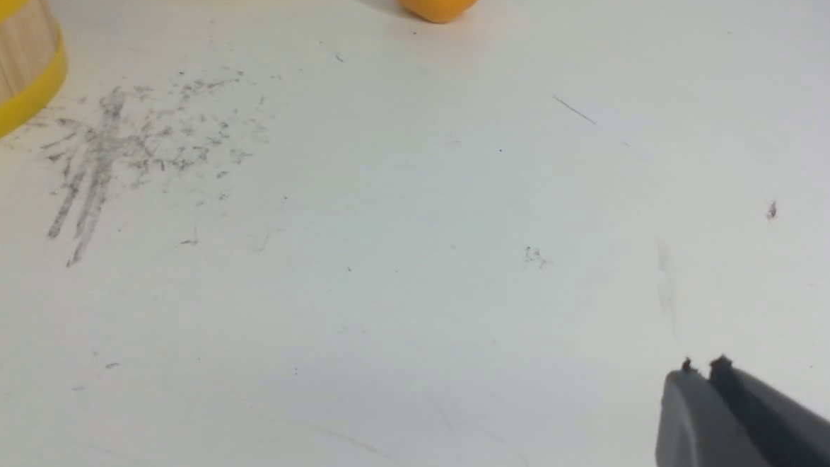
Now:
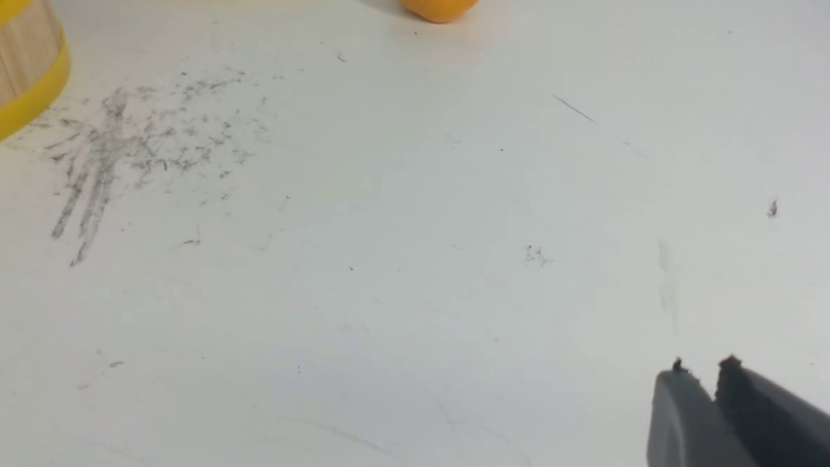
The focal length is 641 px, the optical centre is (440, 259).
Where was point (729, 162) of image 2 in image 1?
[728, 163]
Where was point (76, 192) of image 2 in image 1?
[72, 191]
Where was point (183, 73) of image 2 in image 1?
[181, 72]
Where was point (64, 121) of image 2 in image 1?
[61, 120]
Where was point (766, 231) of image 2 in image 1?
[765, 234]
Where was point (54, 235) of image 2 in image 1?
[51, 235]
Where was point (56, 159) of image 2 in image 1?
[52, 159]
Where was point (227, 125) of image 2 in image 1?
[225, 125]
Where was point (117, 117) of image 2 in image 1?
[114, 116]
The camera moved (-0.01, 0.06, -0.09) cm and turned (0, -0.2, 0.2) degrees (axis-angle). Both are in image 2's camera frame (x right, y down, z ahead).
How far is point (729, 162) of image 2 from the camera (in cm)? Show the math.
In image 1: (728, 163)
Lens distortion: small
With the camera's turn undone = (728, 163) rotated by (0, 0.2, -0.2) degrees = (730, 162)
Parallax in x = 730 - 729 = 1 px, too small to triangulate
Depth by eye ≈ 36.9 cm
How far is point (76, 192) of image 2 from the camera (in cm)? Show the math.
In image 1: (72, 191)
Lens distortion: small
With the camera's turn undone = (72, 191) rotated by (0, 0.2, -0.2) degrees = (75, 192)
Parallax in x = 75 - 76 = -1 px, too small to triangulate
Depth by eye ≈ 29.7 cm
